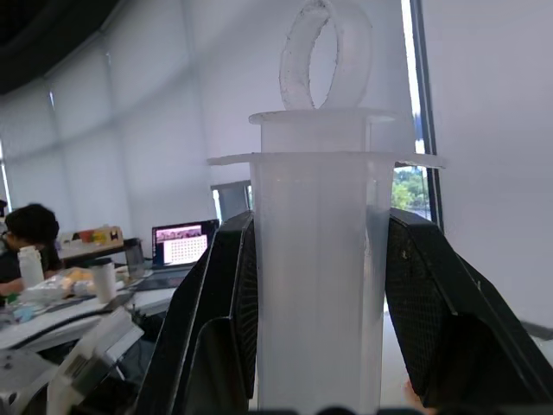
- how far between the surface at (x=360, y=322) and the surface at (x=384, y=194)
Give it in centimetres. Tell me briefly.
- Estimated: 3.4cm.
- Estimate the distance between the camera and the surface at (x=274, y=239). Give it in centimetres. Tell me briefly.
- The depth is 8.6cm.
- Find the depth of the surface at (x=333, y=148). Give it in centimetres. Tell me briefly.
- The depth is 8.2cm.
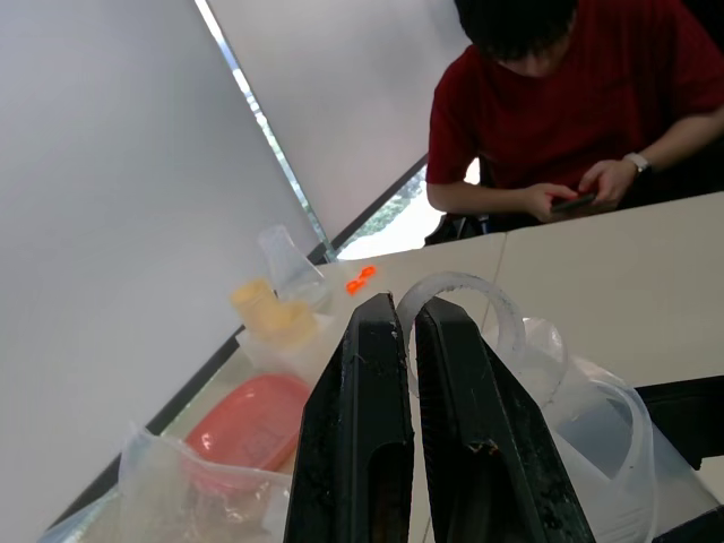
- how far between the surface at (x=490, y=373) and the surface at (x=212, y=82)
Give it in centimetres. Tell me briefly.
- Estimated: 96.4cm.
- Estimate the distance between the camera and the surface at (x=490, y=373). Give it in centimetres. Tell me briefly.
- The depth is 6.9cm.
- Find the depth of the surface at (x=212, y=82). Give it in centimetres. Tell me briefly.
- The depth is 88.8cm.
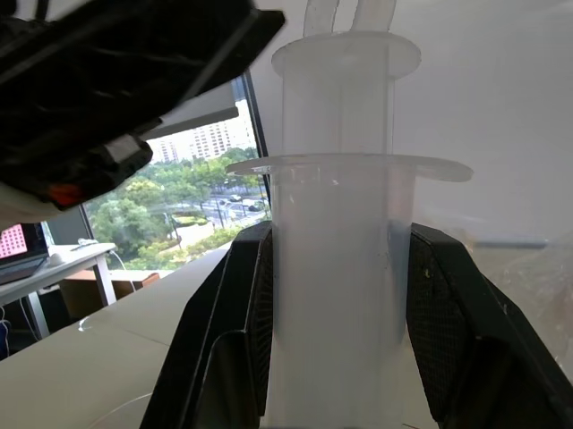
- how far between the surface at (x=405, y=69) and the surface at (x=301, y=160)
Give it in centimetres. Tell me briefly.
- Estimated: 3.9cm.
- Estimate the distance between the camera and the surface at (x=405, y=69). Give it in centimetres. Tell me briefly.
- The depth is 9.1cm.
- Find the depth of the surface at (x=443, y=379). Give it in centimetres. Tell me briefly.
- The depth is 6.4cm.
